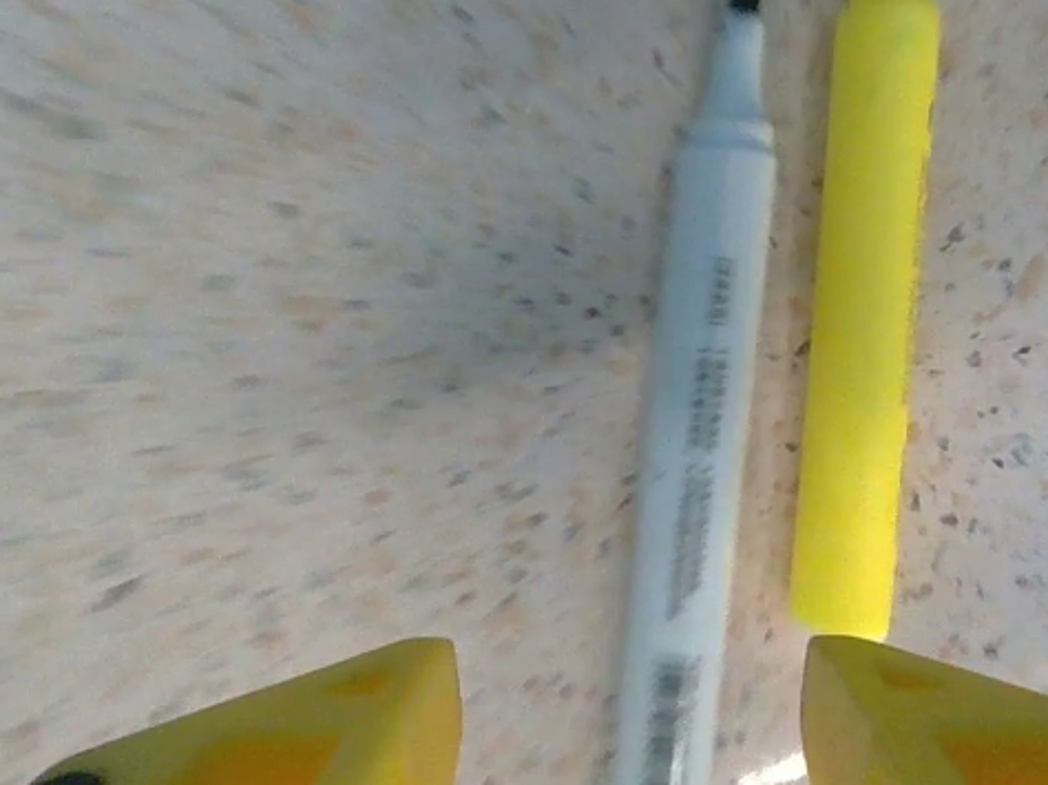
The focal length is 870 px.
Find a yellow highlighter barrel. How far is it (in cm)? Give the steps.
Location: (870, 308)
Endpoints: (820, 230), (917, 238)
Size in pixels = sqrt((917 - 820)**2 + (238 - 230)**2) = 97 px
Real size ~ 1.4 cm
Depth = focal length * real size / size in pixels = 870 * 1.4 / 97 = 12.6 cm
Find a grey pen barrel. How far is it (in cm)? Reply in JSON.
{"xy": [693, 507], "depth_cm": 12.4}
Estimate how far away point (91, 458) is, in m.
0.130
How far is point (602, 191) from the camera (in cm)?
13.3
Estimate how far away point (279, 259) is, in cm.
13.0
